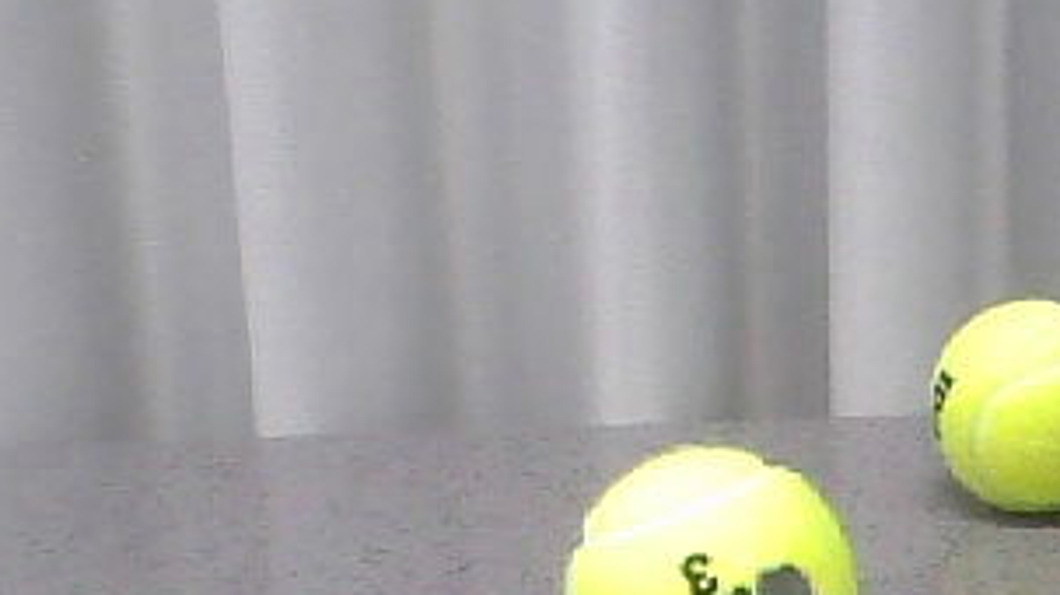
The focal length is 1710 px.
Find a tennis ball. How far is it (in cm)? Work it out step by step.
Position in the image: (680, 544)
Edge pixels: (566, 582), (846, 540)
Apparent size = sqrt((846 - 566)**2 + (582 - 540)**2) = 283 px
Actual size ~ 6.5 cm
Depth = focal length * actual size / apparent size = 1710 * 6.5 / 283 = 39.3 cm
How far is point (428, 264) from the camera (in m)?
0.69
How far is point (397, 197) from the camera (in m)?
0.68
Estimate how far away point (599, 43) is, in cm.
64.5
